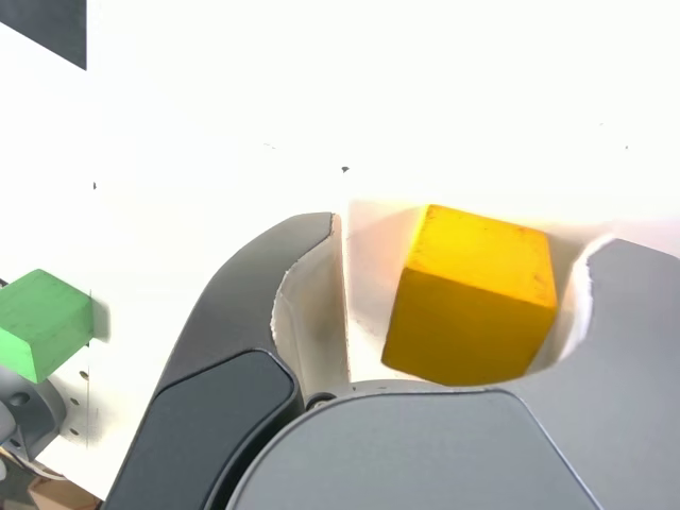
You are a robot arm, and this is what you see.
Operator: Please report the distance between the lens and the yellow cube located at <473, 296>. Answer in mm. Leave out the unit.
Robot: 105
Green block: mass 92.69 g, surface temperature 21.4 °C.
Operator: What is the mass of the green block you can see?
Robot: 92.69 g
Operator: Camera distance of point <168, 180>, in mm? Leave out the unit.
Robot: 174
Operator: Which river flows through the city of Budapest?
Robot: The Danube flows through Budapest.
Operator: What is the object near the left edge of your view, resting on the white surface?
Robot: A green block
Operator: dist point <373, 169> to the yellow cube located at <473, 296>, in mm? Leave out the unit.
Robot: 58
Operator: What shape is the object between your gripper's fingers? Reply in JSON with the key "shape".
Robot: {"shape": "cube"}
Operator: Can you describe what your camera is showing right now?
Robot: A yellow block sits between the fingers of my grey gripper over a white surface, with a green block off to the left.
